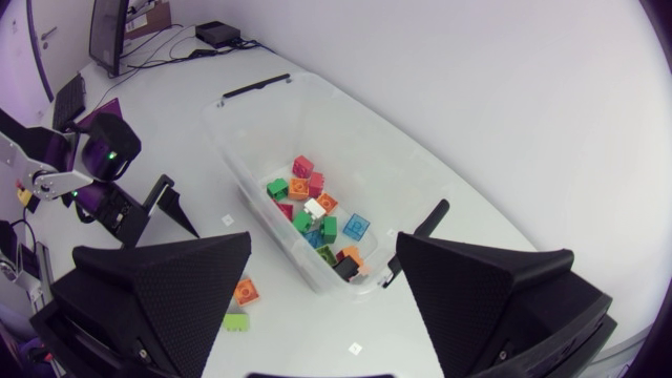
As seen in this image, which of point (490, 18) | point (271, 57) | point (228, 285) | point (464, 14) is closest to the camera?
point (228, 285)

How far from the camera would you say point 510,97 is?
357 mm

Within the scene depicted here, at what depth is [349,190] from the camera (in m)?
0.39

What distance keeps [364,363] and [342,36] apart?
2.351 feet

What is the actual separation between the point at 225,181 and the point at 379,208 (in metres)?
0.28

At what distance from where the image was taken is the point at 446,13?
14.04 inches

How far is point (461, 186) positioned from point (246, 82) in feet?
2.10

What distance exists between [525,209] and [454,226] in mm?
230

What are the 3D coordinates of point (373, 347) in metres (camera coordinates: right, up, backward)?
(0.067, -0.246, -0.277)

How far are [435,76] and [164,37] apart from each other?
122.4 cm

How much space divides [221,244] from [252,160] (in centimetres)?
31.4

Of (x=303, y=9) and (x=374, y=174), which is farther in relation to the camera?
(x=303, y=9)

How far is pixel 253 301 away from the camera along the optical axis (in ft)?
0.96

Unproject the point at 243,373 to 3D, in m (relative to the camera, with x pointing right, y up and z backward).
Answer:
(-0.112, -0.264, -0.225)

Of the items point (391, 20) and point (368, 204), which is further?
point (391, 20)

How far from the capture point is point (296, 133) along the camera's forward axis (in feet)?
1.36

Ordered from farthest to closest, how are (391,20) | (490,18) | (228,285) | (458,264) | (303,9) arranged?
(303,9) > (391,20) > (490,18) > (228,285) > (458,264)

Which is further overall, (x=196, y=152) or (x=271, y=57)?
(x=271, y=57)

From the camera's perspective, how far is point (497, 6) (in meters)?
0.27

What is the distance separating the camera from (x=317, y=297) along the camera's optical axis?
12.42 inches

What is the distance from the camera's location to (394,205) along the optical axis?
328 millimetres

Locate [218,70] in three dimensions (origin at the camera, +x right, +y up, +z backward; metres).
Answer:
(-0.342, 0.338, -0.652)

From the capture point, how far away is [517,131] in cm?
38.1
